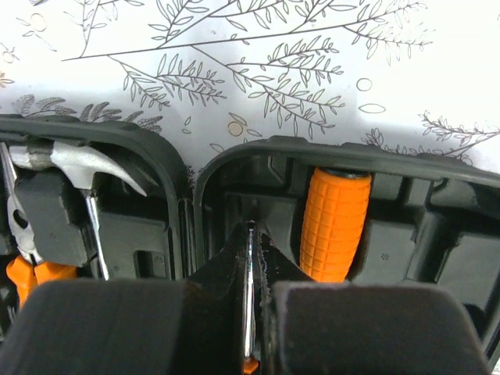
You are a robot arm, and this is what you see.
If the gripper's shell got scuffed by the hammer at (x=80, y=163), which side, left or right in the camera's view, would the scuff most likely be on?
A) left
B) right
A
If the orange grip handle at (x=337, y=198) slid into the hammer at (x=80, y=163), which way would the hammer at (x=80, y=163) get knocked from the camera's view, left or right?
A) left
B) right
A
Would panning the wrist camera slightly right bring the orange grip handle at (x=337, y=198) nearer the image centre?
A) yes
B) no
A
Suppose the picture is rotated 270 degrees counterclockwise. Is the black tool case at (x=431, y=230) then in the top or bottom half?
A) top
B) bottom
B
